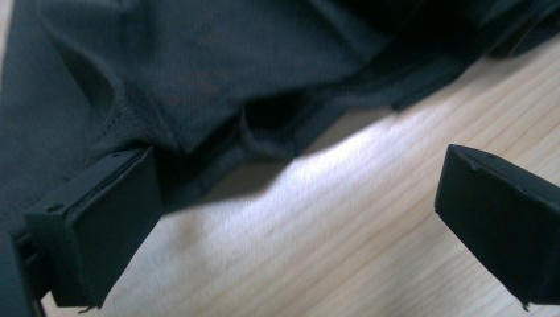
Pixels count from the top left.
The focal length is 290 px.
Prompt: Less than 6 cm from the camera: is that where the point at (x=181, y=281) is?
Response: no

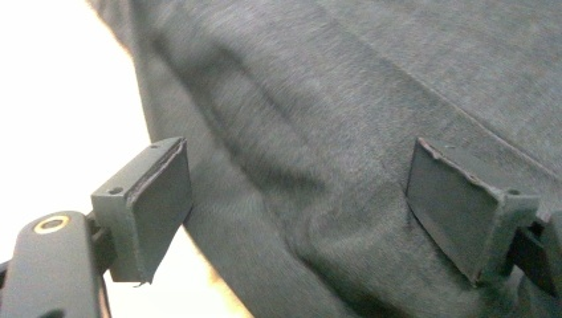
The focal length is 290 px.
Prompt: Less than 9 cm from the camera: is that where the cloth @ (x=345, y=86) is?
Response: no

